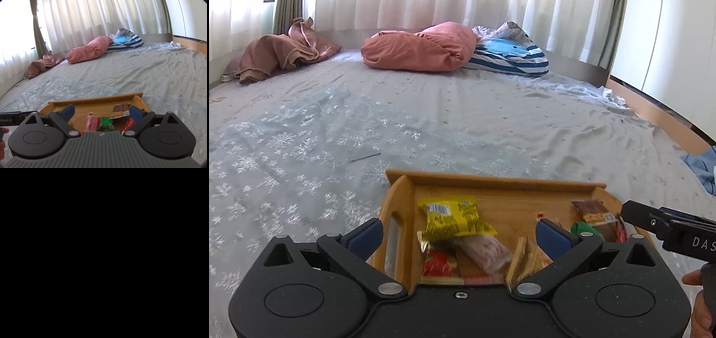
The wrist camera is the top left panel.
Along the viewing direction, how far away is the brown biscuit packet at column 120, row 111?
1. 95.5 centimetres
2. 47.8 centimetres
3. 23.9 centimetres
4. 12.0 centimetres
3
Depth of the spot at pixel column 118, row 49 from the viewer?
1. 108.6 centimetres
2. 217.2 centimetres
1
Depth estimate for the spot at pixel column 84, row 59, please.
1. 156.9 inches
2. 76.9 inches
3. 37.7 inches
3
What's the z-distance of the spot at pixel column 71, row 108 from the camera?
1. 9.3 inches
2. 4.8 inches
2
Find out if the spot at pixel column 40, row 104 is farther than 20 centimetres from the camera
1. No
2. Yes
2
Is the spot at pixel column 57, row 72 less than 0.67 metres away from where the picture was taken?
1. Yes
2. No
2
